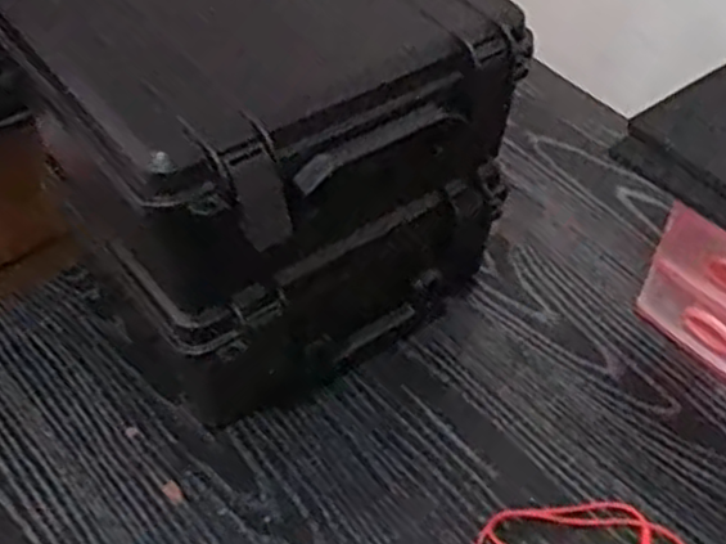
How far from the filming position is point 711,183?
602 mm

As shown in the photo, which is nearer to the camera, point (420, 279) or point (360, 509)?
point (360, 509)

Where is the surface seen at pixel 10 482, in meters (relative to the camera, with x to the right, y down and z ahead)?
(-0.232, 0.140, 0.618)

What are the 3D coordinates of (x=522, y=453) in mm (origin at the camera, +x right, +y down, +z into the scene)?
(112, 126, 622)

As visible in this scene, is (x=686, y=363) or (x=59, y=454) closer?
(x=59, y=454)

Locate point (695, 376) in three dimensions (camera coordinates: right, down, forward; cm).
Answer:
(25.6, 8.0, 67.8)

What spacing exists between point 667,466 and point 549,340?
0.428 feet

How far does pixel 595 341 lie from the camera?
2.286ft

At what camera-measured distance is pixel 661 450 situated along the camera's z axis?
629mm

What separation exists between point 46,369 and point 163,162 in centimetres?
27.2

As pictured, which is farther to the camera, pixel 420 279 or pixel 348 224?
pixel 420 279

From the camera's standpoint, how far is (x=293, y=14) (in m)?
0.713

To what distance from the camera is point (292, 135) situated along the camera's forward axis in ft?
1.589

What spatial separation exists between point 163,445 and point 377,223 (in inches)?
8.29

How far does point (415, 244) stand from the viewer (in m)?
0.637

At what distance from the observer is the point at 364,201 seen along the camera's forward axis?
0.576 meters

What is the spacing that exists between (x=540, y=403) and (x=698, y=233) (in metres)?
0.171

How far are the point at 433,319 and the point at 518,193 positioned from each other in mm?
174

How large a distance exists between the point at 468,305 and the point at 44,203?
0.457 metres

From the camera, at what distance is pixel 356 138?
1.681 ft

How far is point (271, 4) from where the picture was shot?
0.695 metres
